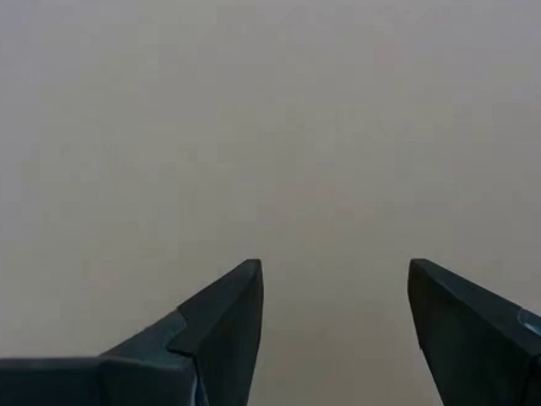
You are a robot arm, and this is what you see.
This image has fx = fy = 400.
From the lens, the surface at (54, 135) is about sixteen centimetres away.
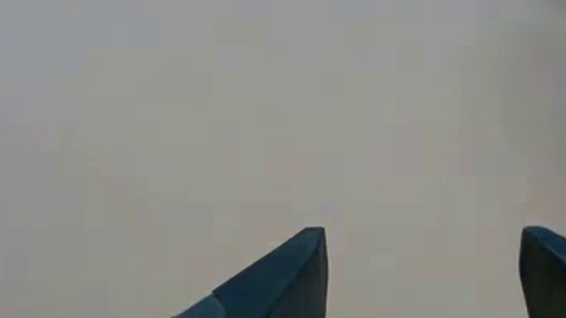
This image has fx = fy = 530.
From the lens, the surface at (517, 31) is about forty-one centimetres away.
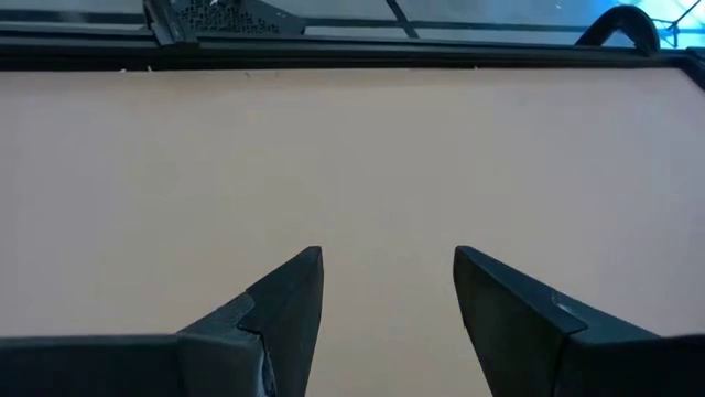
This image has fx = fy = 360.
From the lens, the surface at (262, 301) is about seven centimetres away.
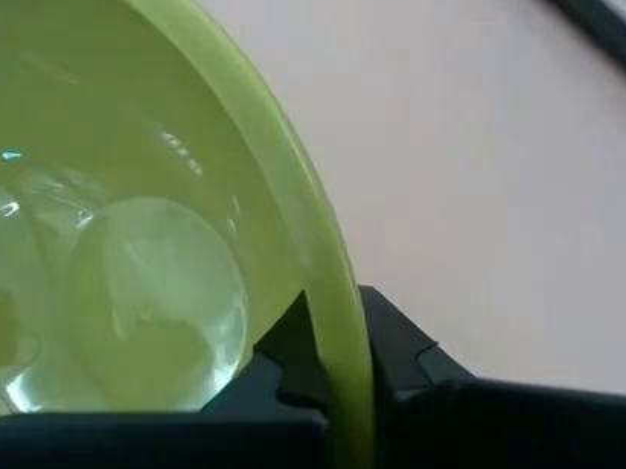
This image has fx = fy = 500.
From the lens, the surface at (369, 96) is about forty-two centimetres away.
